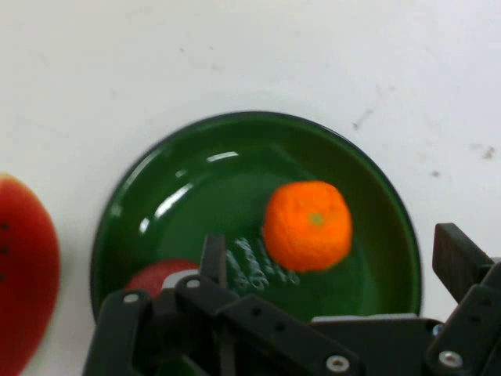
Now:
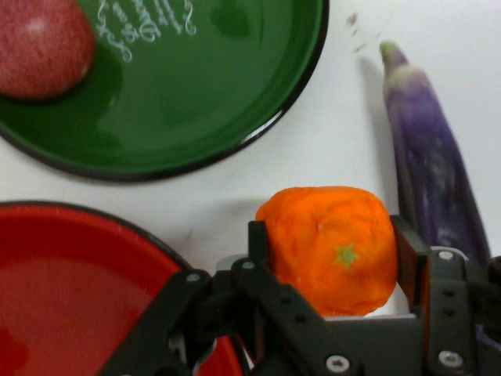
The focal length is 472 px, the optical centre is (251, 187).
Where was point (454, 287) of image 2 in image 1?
on the gripper
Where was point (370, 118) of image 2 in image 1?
out of view
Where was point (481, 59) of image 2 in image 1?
out of view
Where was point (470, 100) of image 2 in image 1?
out of view
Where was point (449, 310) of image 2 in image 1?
on the gripper
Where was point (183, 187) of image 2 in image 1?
out of view
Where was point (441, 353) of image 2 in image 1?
on the gripper
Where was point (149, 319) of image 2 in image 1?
on the gripper
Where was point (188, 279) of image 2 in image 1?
on the gripper
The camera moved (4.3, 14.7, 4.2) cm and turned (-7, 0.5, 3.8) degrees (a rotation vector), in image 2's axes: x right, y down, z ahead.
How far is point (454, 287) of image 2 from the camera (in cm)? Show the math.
In image 1: it moves with the camera, so can't triangulate
Depth ≈ 12.0 cm
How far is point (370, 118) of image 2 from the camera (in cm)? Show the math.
In image 1: out of view, so can't triangulate
Depth ≈ 31.5 cm
